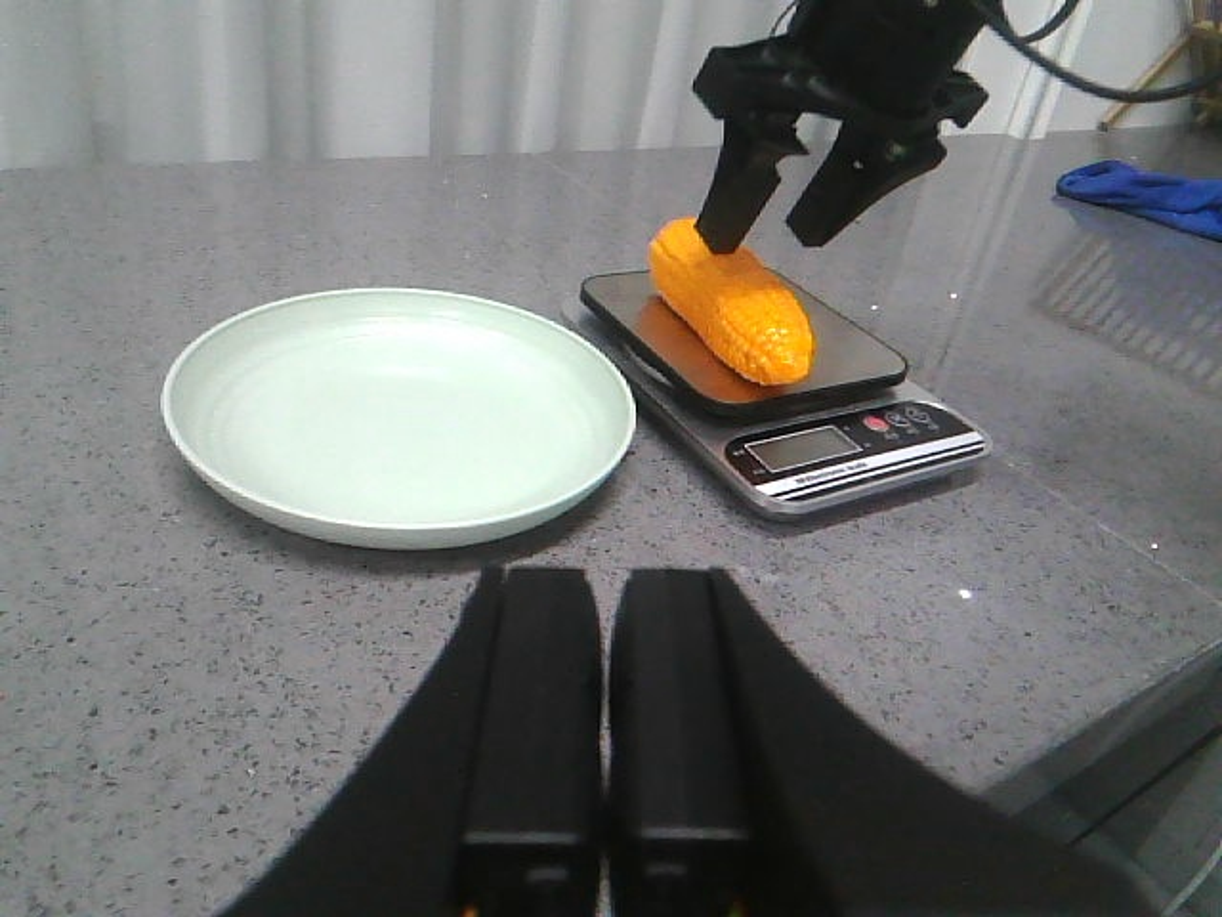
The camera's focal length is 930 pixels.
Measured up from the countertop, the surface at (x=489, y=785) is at 0.171 m.
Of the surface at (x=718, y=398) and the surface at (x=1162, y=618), the surface at (x=718, y=398) is higher.
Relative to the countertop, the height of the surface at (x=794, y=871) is 0.179 m.
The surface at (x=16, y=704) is 0.000 m above the countertop.
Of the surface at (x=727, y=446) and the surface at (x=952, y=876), the surface at (x=727, y=446) is lower.
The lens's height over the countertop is 0.238 m.
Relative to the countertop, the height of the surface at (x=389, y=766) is 0.173 m.
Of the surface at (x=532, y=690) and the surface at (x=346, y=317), the surface at (x=346, y=317) is lower.
